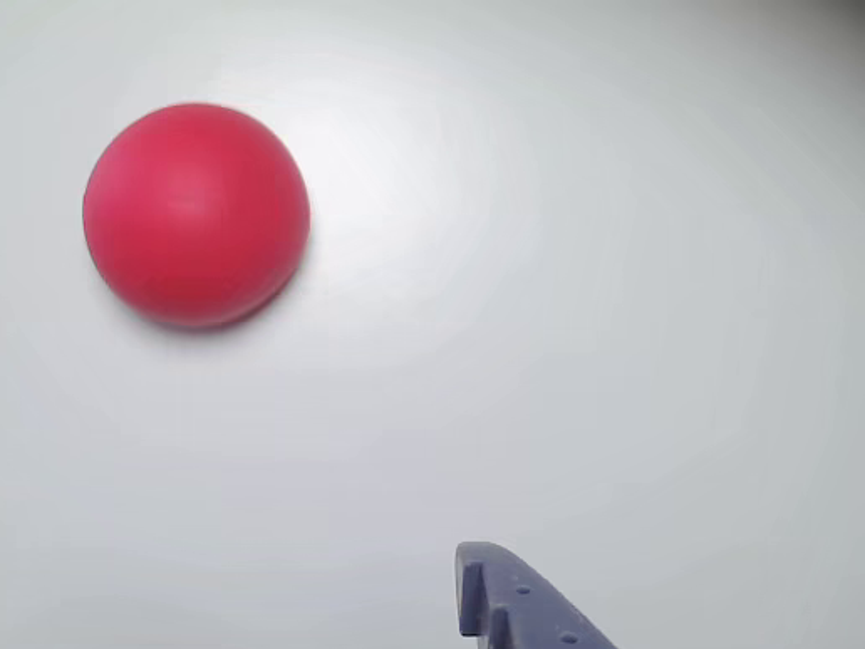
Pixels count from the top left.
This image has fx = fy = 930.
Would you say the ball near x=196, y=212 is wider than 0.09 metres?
no
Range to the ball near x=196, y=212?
21.0 centimetres
